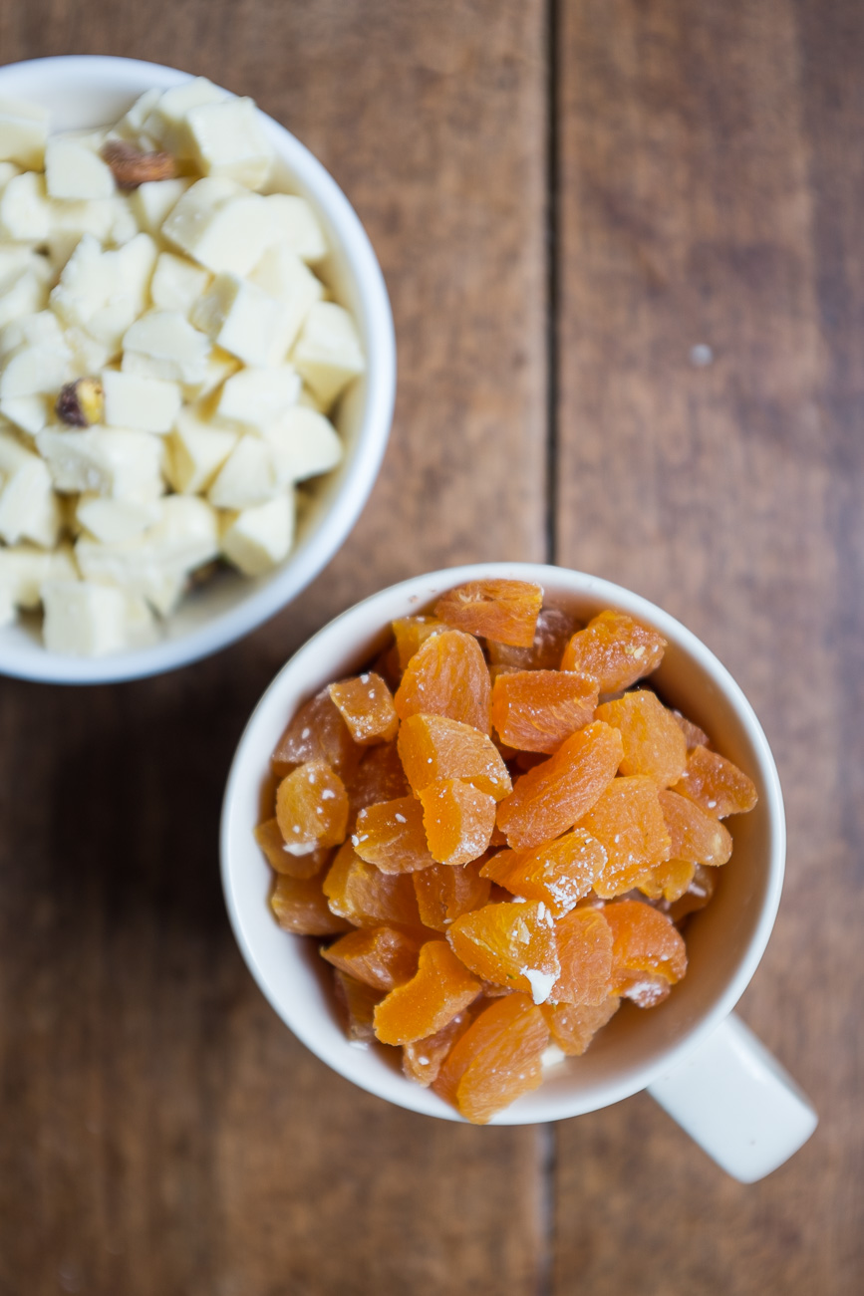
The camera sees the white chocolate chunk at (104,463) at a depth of 22 cm.
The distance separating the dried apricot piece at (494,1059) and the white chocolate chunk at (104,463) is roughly 12 cm.
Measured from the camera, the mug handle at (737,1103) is 22 cm away.
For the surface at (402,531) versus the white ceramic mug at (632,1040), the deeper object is the surface at (402,531).
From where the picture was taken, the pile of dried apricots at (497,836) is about 20 cm away.
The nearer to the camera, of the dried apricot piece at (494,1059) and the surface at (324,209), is the dried apricot piece at (494,1059).
